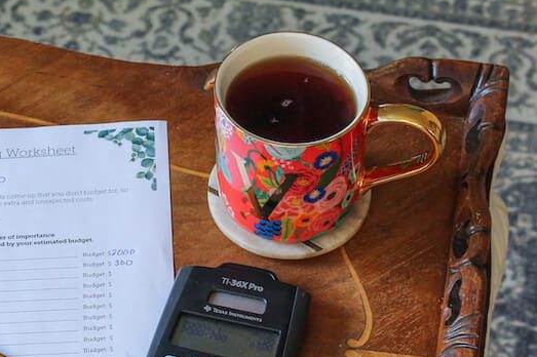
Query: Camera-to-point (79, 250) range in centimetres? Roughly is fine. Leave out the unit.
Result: 96
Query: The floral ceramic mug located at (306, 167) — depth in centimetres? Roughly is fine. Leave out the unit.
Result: 87
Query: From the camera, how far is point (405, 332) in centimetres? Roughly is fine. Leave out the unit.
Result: 92
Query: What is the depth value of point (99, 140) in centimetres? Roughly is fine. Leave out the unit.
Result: 100
